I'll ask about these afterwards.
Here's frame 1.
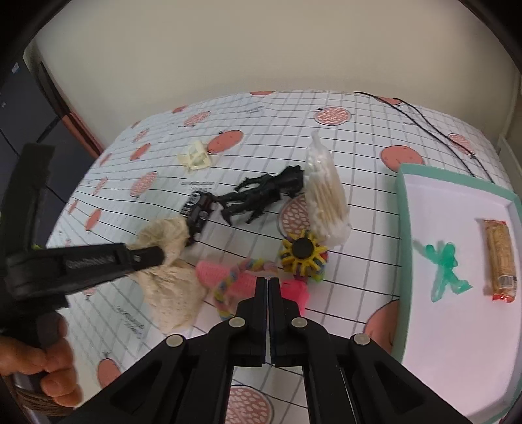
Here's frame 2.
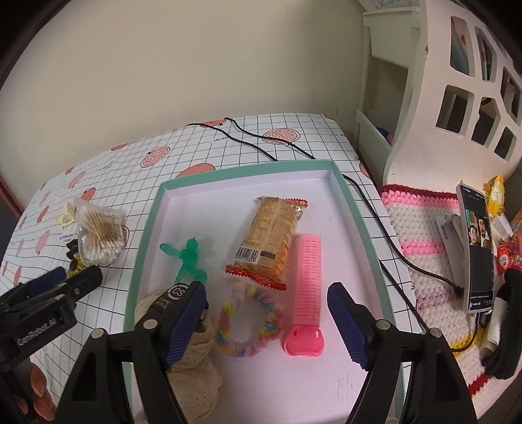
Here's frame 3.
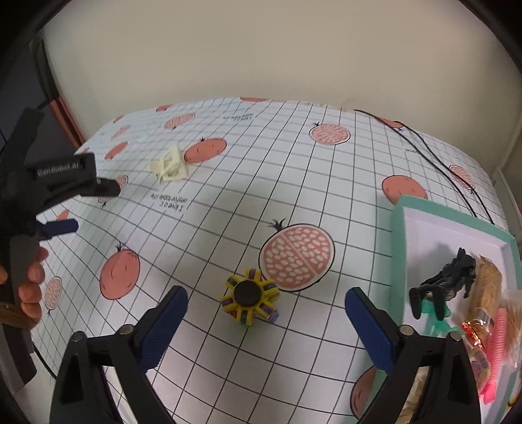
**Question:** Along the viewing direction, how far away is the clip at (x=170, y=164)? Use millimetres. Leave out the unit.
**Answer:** 226

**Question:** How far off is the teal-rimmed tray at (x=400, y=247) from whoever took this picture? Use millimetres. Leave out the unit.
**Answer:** 143

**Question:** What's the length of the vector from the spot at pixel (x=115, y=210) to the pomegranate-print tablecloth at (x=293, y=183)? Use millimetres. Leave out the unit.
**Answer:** 257

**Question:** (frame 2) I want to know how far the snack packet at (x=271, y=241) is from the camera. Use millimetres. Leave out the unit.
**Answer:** 175

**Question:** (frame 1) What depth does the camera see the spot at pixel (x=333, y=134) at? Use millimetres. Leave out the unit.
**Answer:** 268

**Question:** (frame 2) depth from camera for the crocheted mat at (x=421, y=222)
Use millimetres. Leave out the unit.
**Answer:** 215

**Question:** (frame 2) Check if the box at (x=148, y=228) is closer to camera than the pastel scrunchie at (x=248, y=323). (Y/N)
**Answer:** N.

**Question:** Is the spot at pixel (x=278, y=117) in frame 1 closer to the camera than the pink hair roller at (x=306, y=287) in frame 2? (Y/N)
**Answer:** N.

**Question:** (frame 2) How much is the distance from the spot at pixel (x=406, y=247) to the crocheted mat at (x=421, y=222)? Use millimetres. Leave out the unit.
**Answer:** 58

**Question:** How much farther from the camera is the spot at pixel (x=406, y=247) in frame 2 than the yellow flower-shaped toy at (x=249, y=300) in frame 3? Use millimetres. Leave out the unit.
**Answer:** 82

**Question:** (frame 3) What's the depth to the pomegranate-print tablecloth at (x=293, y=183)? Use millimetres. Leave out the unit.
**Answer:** 222

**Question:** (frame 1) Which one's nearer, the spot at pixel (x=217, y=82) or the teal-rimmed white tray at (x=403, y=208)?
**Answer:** teal-rimmed white tray at (x=403, y=208)

